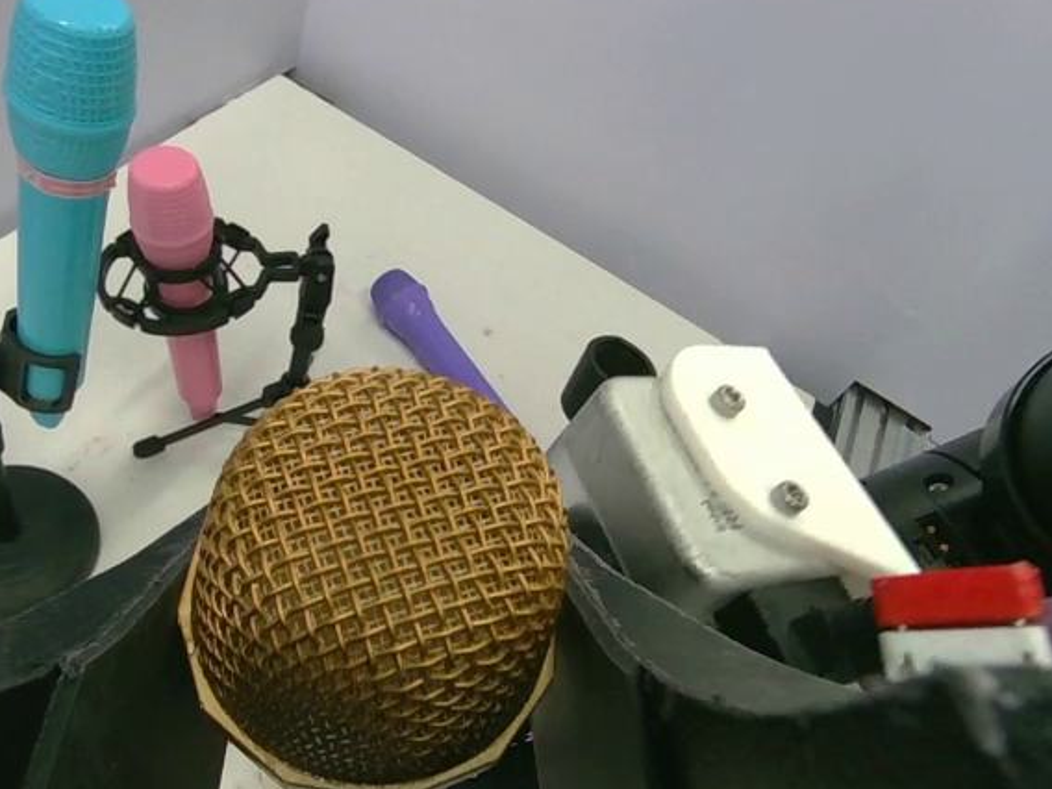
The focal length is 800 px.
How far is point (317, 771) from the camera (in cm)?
9.8
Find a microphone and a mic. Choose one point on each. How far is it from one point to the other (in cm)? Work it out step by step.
Microphone: at (378, 575), depth ≈ 9.3 cm
Mic: at (69, 86), depth ≈ 27.0 cm
Difference in the image plane ≈ 17.4 cm
Depth difference = 27.0 - 9.3 = 17.7 cm
Straight-line distance = √(difference in the image plane² + depth difference²) = √(17.4² + 17.7²) = 24.8 cm
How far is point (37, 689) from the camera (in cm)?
6.7
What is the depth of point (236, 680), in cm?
9.7
